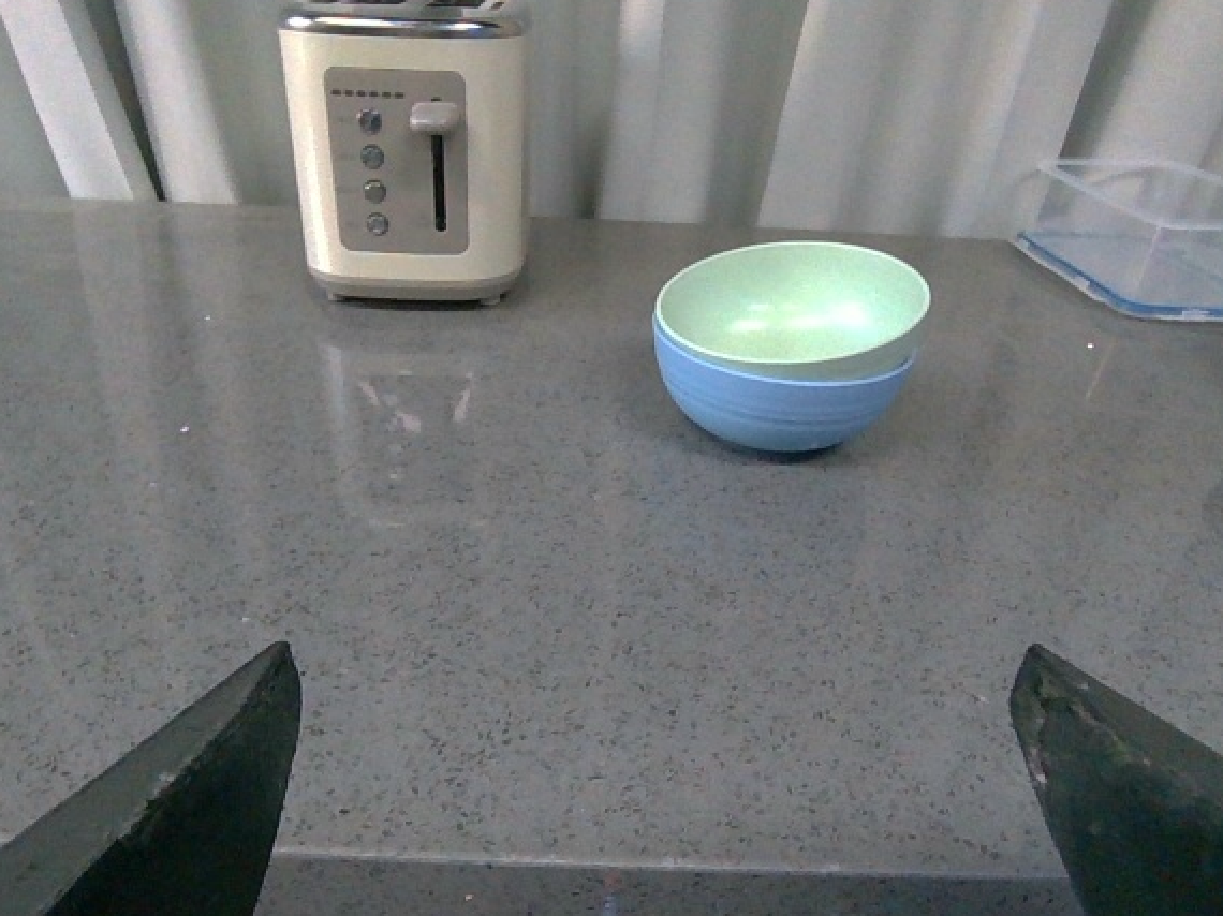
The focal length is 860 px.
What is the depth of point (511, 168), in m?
0.552
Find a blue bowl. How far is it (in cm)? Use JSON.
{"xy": [762, 412], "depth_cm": 40.6}
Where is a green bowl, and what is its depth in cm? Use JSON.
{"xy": [799, 309], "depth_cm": 48.6}
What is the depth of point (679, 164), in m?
0.778
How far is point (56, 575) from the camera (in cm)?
33.9
